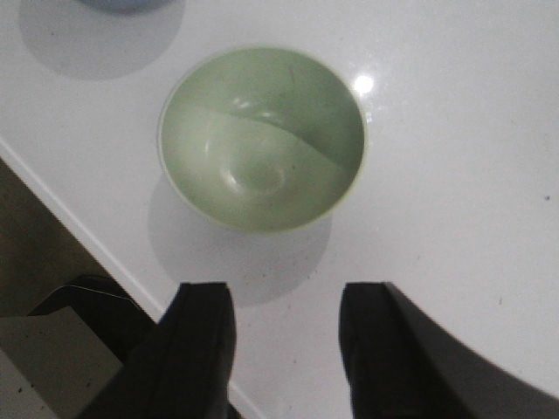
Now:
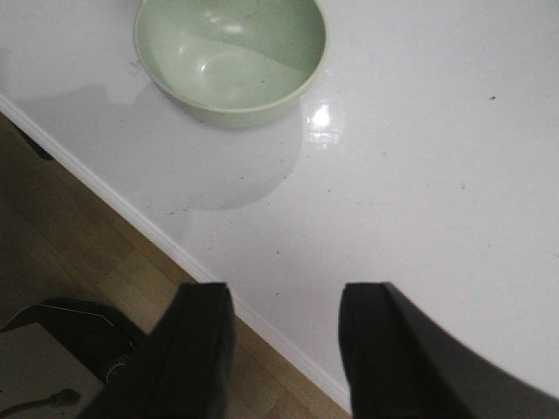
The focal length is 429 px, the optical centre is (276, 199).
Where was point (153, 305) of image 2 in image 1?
hidden
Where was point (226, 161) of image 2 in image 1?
[249, 254]
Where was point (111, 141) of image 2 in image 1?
[133, 225]
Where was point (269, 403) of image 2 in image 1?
hidden
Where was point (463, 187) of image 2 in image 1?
[500, 303]
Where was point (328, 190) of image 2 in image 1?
hidden
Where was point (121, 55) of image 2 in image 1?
[149, 125]
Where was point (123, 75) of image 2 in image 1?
[149, 149]
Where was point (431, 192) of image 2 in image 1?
[465, 306]
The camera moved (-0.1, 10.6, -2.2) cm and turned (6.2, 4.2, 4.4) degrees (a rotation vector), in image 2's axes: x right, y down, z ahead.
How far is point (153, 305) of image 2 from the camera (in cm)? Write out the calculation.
Match in image 1: hidden, so can't triangulate
Depth: about 105.6 cm
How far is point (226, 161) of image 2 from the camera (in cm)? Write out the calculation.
Match in image 1: (249, 254)
Lens distortion: small
Without the rotation = (249, 254) rotated by (-6.2, -4.2, -4.4) degrees = (223, 306)
Shift in y = 306 - 161 = 145 px
Pixels from centre = 306 - 199 = 107 px
Depth = (focal length * move down - pixels from centre * move ahead) / shift = (429 * 10.6 - 107 * (-2.2)) / 145 = (4547.4 - (-235.4)) / 145 = 4782.8 / 145 = 33.0 cm
